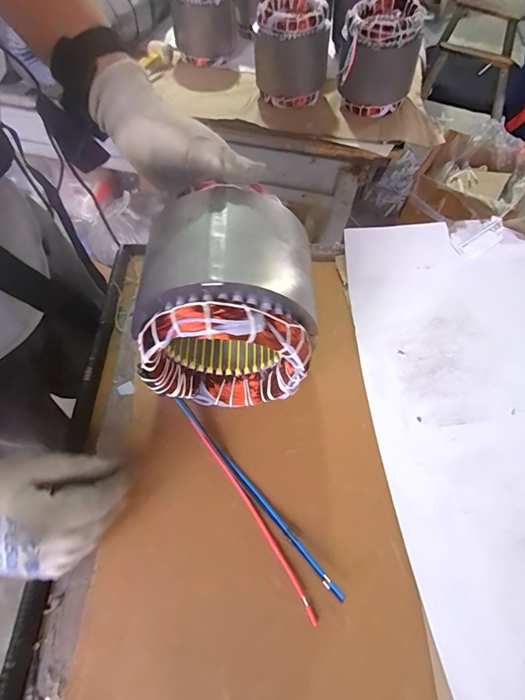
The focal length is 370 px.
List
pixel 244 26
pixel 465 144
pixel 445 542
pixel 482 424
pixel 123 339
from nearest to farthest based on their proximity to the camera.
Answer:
pixel 445 542 < pixel 482 424 < pixel 123 339 < pixel 244 26 < pixel 465 144

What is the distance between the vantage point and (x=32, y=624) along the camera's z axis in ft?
0.906

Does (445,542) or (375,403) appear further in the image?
(375,403)

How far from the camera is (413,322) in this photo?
426 millimetres

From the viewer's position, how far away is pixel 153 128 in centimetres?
29.9

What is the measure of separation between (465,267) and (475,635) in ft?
1.190

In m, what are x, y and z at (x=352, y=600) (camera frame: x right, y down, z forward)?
(0.071, 0.196, 0.294)

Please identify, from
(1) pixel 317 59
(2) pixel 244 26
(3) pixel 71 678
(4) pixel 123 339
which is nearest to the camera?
(3) pixel 71 678

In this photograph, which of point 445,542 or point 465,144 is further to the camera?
point 465,144

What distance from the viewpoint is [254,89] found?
0.962 meters

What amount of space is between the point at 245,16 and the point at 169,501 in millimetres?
1261

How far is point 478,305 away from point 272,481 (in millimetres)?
301

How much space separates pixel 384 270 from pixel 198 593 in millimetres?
391

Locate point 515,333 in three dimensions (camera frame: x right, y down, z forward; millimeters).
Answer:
(267, -17, 396)

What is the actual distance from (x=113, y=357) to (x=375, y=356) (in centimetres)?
28.4

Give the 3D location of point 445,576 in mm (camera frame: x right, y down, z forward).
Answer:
(145, 180, 298)

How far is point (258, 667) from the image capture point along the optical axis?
0.271 m

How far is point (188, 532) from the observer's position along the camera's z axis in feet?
1.037

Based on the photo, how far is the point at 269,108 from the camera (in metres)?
0.888

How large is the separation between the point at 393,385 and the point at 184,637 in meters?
0.286

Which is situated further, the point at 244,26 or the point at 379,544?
the point at 244,26

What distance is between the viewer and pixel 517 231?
451 millimetres

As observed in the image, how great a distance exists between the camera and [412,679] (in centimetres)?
26.9
